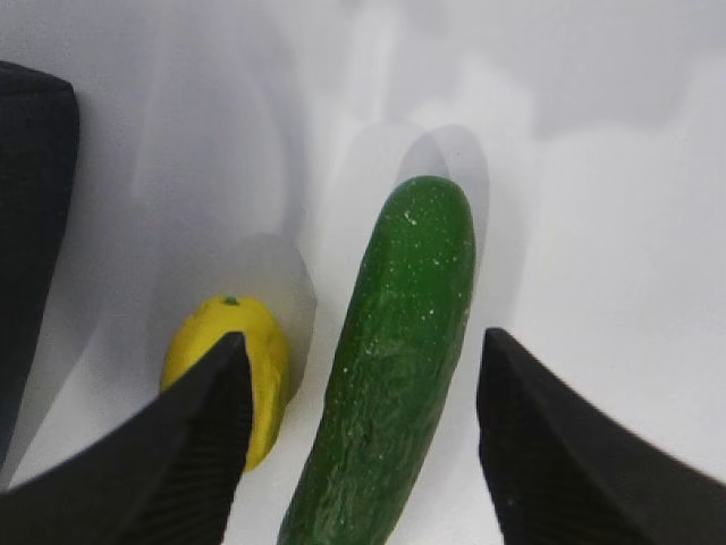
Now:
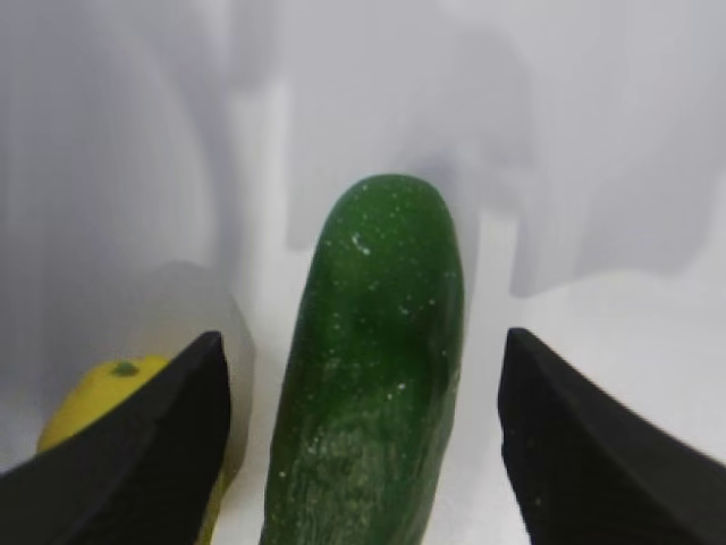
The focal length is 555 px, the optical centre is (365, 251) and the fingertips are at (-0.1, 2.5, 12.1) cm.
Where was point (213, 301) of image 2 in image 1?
[287, 260]
